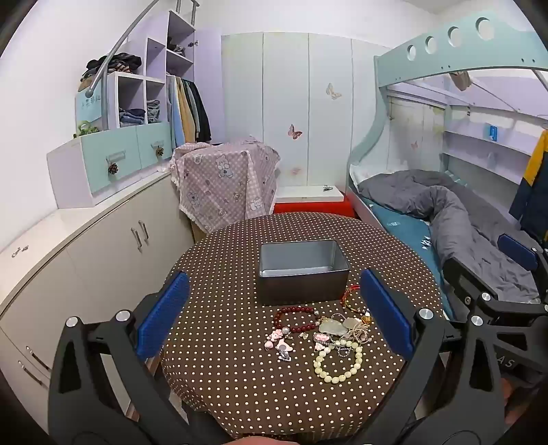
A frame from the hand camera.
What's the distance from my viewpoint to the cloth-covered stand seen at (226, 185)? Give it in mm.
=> 1160 mm
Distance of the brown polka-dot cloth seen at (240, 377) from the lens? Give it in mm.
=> 206 mm
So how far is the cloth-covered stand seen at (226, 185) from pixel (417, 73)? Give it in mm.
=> 1394 mm
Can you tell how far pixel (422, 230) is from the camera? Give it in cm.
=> 101.9 cm
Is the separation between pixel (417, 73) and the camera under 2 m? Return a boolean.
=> true
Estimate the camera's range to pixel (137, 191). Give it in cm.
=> 78.4 cm
